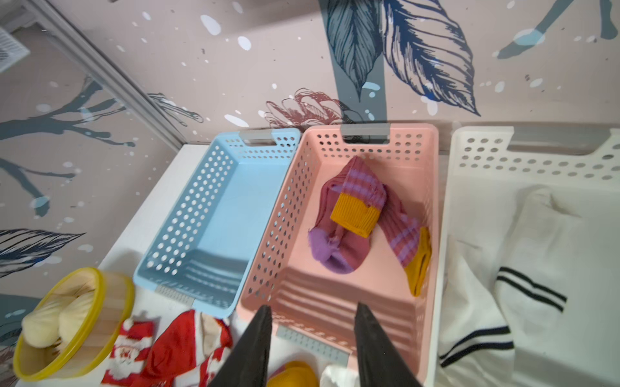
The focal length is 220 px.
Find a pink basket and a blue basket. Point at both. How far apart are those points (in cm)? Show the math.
Pink basket: pixel (313, 297), depth ≈ 31.9 cm
Blue basket: pixel (194, 265), depth ≈ 41.7 cm
Offset in the image plane ≈ 22.7 cm
Depth offset = 41.7 - 31.9 = 9.8 cm
Distance = √(offset in the image plane² + depth offset²) = √(22.7² + 9.8²) = 24.7 cm
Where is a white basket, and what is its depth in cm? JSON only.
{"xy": [474, 223], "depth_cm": 30.1}
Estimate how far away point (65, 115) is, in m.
0.482
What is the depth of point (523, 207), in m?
0.279
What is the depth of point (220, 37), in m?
0.391
